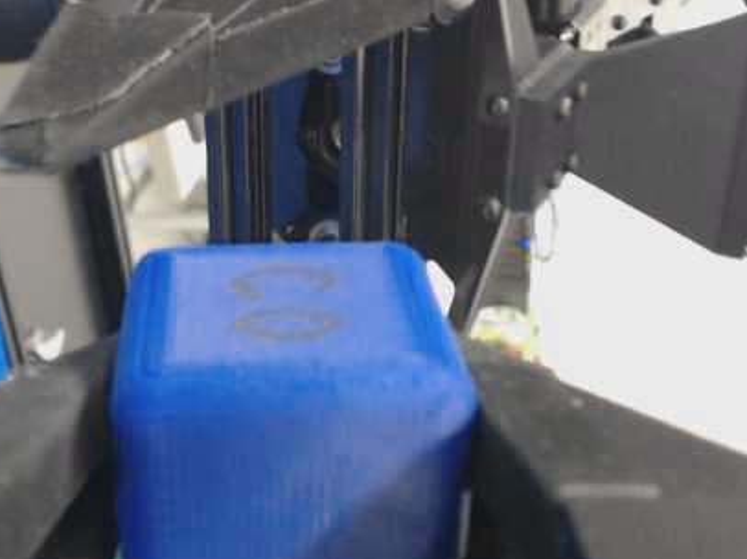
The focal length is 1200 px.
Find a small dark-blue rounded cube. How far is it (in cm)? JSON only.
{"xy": [293, 479], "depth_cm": 11.4}
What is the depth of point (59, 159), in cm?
15.2
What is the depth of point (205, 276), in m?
0.134
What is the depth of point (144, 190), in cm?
102.4
